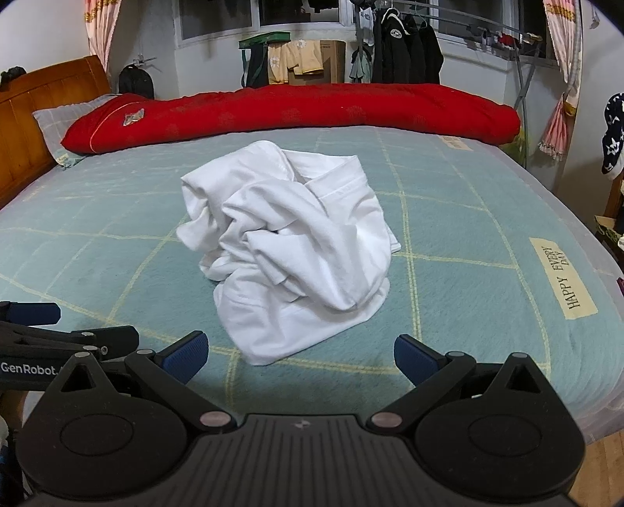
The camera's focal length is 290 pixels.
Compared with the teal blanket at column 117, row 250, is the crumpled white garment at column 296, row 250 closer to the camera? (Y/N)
Y.
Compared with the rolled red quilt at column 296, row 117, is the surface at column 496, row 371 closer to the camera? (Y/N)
Y.
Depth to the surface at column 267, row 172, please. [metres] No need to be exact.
0.25
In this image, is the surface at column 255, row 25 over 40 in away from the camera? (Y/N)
Y.
